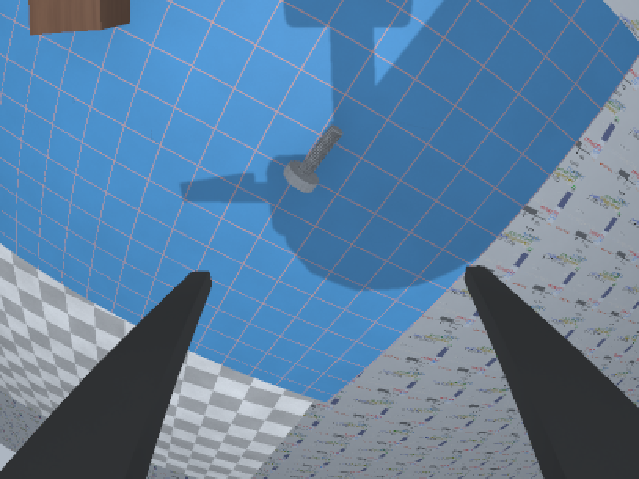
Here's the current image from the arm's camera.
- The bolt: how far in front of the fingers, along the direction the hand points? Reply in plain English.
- I'd say 9.1 centimetres.
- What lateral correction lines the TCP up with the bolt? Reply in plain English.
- For the bolt: 1.6 centimetres to the left.
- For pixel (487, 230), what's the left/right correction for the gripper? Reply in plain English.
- For pixel (487, 230): 9.5 centimetres to the right.
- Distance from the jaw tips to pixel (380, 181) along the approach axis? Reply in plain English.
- Still 10.3 centimetres.
